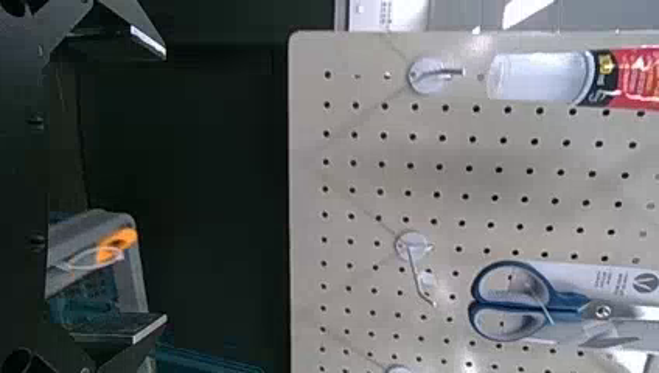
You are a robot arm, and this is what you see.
1. Tell me the distance between point 620,324 and point 504,249. (in mm) Reply in plain English.
The straight-line distance between point 620,324 and point 504,249 is 108 mm.
2. For the log: distance between point 258,257 and point 339,94 (mm)? Reply in plain English.
A string stretched from point 258,257 to point 339,94 would measure 216 mm.
3. Not the pixel distance, the real one: how far is point 300,341 from point 435,233 (mm)? Reply in plain English.
The segment joining point 300,341 and point 435,233 has a length of 211 mm.
